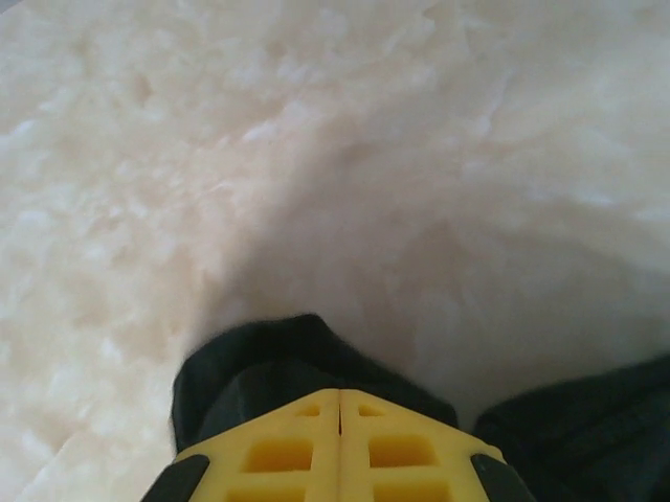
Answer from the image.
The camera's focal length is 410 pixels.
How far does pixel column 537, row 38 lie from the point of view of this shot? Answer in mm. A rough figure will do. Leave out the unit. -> 172
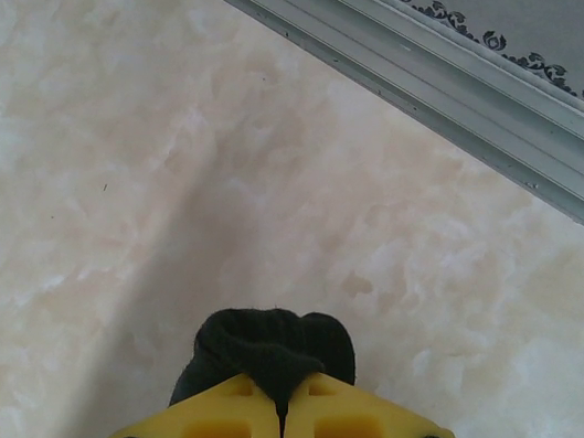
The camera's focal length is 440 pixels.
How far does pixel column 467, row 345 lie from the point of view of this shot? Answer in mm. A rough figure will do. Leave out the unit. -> 193
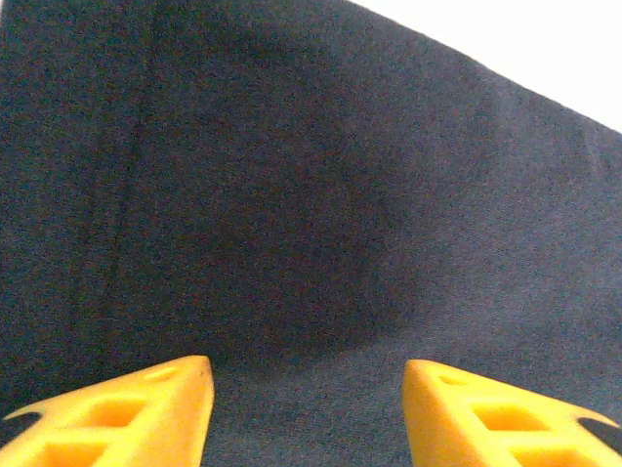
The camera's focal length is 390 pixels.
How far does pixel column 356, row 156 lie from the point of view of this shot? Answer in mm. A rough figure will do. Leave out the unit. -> 110
